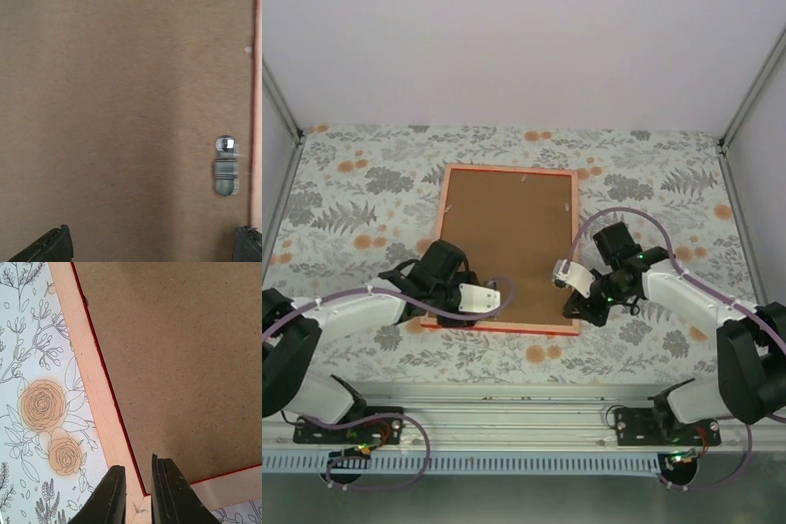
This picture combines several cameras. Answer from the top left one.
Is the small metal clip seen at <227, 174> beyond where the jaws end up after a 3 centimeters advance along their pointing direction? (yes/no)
no
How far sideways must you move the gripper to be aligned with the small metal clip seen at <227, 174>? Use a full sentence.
In the left-right direction, the small metal clip seen at <227, 174> is displaced from the claw by 2.9 centimeters to the right.
